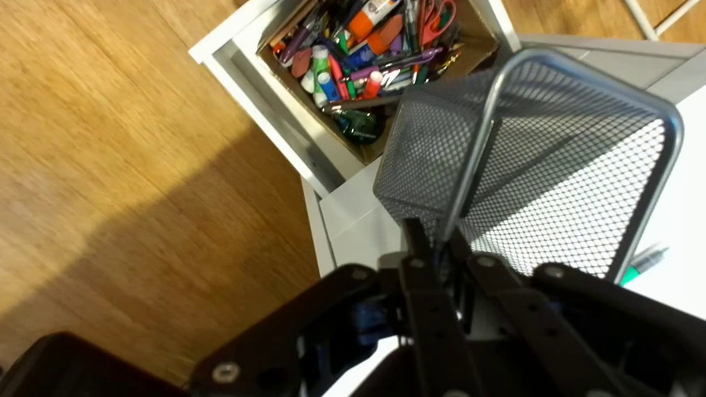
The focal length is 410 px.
Pixel [650, 82] is more remote from the camera than pixel [585, 379] by 24 cm.
Along the camera's viewing axis, pixel [259, 31] is 55 cm out.
From the lens, pixel [149, 303] is about 110 cm away.
From where the picture was taken, pixel [277, 204] is about 105 cm away.
Between pixel [316, 95] and pixel [101, 161], the one that lies farther from the camera is pixel [101, 161].
The distance of pixel [585, 379] from pixel [101, 161] is about 105 cm.
